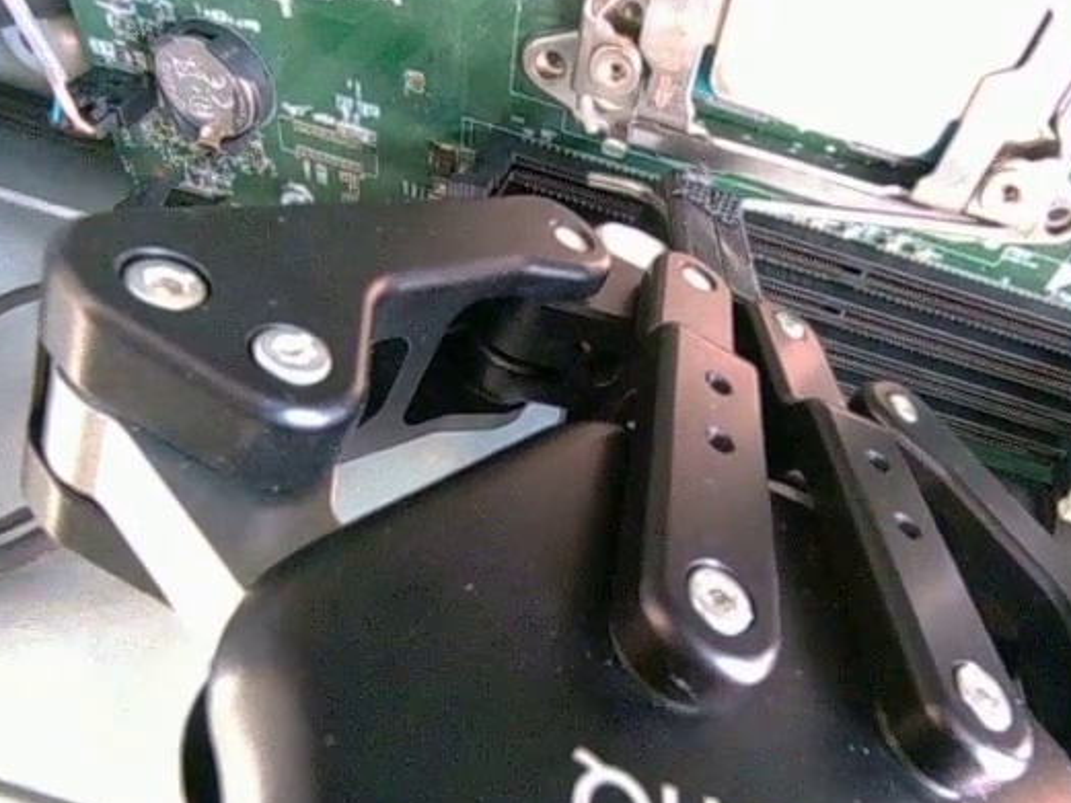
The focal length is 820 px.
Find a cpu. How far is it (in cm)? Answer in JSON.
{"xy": [884, 60], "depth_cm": 12.3}
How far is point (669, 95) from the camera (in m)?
0.136
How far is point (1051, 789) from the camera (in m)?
0.071
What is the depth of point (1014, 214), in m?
0.140
